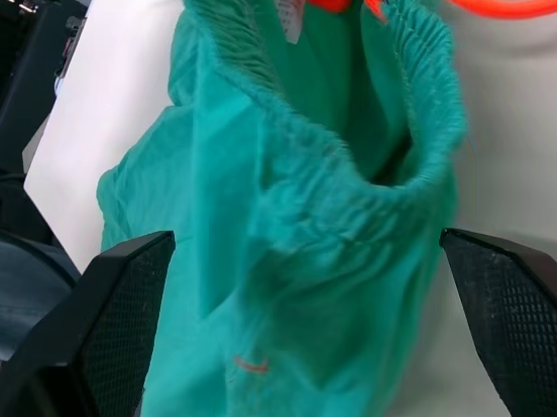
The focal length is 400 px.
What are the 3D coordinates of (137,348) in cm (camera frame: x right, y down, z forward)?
(-2.8, 2.8, 7.8)

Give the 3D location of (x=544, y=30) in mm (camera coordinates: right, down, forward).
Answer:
(87, -58, 130)

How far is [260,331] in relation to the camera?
10.5 centimetres

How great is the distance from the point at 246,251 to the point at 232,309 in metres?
0.017

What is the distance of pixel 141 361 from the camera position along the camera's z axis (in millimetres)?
81

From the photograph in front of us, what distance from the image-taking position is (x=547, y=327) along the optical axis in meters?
0.068

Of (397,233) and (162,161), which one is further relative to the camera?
(162,161)

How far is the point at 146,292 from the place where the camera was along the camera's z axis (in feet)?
0.273

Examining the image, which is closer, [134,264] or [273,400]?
[134,264]

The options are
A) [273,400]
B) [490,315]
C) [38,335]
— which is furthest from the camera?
[273,400]

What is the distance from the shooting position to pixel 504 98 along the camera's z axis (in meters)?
0.132

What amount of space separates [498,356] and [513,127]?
0.262 feet

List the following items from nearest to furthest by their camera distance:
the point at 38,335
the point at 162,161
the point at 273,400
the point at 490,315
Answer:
the point at 38,335
the point at 490,315
the point at 273,400
the point at 162,161

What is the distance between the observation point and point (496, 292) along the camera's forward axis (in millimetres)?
82

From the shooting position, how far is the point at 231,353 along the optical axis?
0.357 ft

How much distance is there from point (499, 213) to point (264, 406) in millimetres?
93

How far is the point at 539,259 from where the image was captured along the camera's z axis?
76mm

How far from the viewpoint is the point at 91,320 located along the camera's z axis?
0.061 metres

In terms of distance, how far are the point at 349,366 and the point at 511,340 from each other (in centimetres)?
4.3

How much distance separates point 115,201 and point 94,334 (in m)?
0.245

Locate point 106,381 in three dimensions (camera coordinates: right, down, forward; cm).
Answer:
(-2.8, 2.8, 6.4)

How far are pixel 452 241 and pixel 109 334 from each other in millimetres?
76

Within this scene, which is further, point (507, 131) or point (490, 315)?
point (507, 131)
